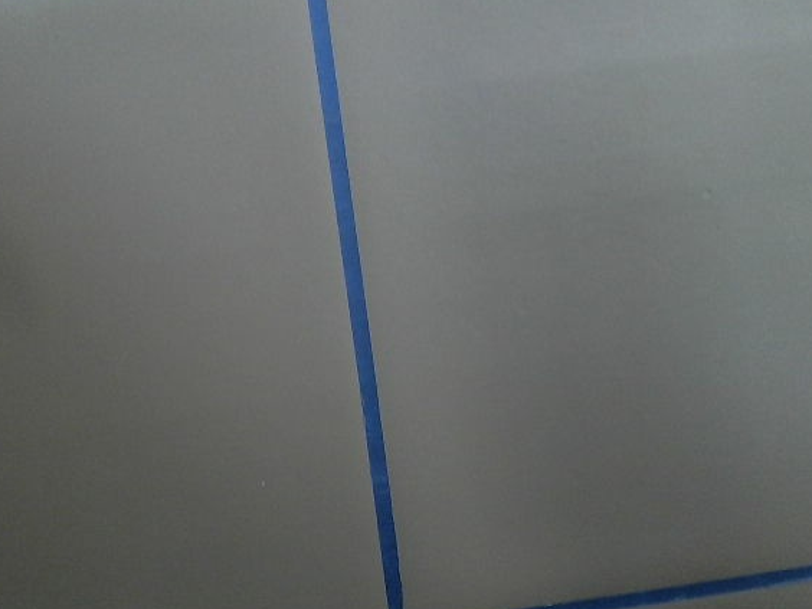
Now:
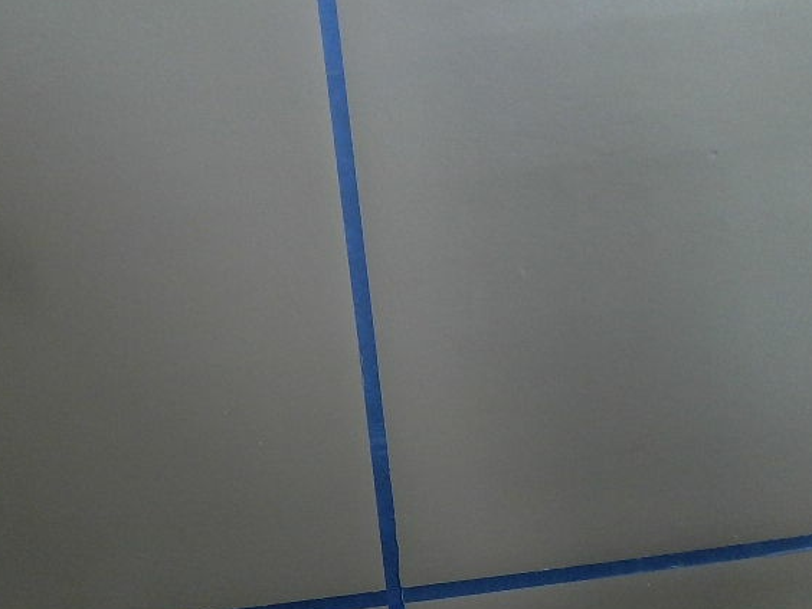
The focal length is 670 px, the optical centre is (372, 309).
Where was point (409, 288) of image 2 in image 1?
[409, 329]
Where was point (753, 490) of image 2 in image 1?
[753, 522]
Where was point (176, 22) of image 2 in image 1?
[177, 73]
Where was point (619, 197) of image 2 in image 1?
[615, 237]
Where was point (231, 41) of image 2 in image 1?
[230, 90]
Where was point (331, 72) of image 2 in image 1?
[329, 119]
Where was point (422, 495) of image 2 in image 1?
[425, 533]
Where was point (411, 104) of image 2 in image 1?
[407, 149]
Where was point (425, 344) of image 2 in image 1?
[425, 384]
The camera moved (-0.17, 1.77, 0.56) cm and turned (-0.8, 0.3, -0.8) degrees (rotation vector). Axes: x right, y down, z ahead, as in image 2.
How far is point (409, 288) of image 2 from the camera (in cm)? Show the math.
Match in image 1: (409, 329)
Lens distortion: small
Corrected for the turn = (409, 329) rotated by (0.8, -0.3, 0.8) degrees = (405, 320)
Disparity in y = 320 - 288 = 32 px
Pixels from centre = 320 - 309 = 11 px
Depth = (focal length * move down - pixels from centre * move ahead) / disparity = (670 * 1.77 - 11 * 0.56) / 32 = (1185.9 - 6.16) / 32 = 1179.74 / 32 = 36.9 cm
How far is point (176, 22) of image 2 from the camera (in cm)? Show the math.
Match in image 1: (177, 73)
Lens distortion: small
Corrected for the turn = (177, 73) rotated by (0.8, -0.3, 0.8) degrees = (176, 59)
Disparity in y = 59 - 22 = 37 px
Pixels from centre = 59 - 309 = -250 px
Depth = (focal length * move down - pixels from centre * move ahead) / disparity = (670 * 1.77 - (-250) * 0.56) / 37 = (1185.9 - (-140)) / 37 = 1325.9 / 37 = 35.8 cm
